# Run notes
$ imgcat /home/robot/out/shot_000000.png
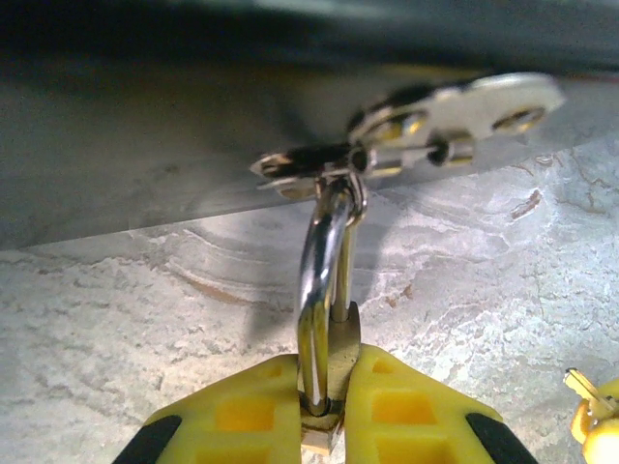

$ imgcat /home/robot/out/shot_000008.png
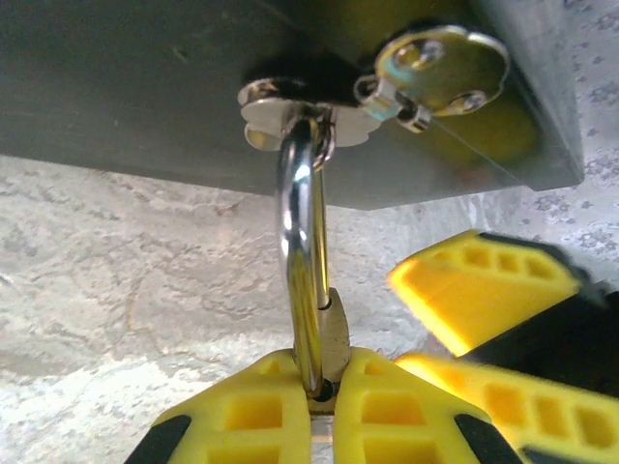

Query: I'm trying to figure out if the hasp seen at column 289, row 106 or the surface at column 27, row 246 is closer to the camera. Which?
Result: the hasp seen at column 289, row 106
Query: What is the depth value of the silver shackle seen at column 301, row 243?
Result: 64 millimeters
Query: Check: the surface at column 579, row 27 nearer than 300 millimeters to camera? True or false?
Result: false
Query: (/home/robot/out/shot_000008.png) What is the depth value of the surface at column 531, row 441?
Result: 80 millimeters
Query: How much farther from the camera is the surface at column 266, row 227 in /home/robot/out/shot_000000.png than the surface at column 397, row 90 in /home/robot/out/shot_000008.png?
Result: 46 millimeters
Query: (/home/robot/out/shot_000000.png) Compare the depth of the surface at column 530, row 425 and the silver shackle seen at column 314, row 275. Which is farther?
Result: the surface at column 530, row 425
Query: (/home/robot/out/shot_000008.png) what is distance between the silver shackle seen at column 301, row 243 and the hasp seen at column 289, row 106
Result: 23 millimeters
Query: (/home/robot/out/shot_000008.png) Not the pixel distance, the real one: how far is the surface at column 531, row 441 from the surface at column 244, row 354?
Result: 117 millimeters
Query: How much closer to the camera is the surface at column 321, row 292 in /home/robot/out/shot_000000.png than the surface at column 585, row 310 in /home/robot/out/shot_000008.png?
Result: 53 millimeters
